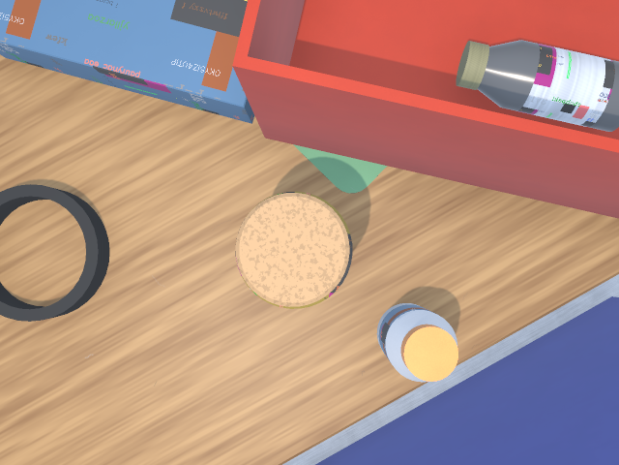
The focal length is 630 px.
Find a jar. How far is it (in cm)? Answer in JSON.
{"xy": [294, 250], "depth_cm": 31.0}
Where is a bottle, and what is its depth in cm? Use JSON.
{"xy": [545, 81], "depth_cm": 40.1}
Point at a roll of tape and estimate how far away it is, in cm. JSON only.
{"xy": [93, 260], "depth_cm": 42.5}
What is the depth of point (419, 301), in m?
0.444
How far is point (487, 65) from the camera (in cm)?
41.0
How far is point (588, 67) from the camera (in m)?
0.401
